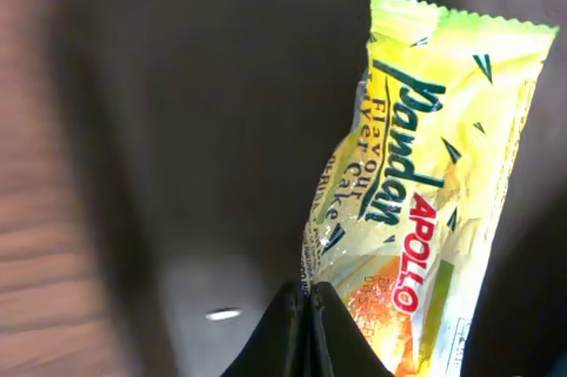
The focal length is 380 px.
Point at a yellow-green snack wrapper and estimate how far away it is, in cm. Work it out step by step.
Pixel: (400, 228)
Opposite edges: (329, 160), (500, 209)
Apparent size = sqrt((500 - 329)^2 + (209 - 160)^2) = 178 px
True size: about 5.0 cm
Depth = focal length * true size / apparent size = 380 * 5.0 / 178 = 10.7 cm
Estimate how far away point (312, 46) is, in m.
0.133
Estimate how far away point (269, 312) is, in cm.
7.5
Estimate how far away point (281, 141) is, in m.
0.132
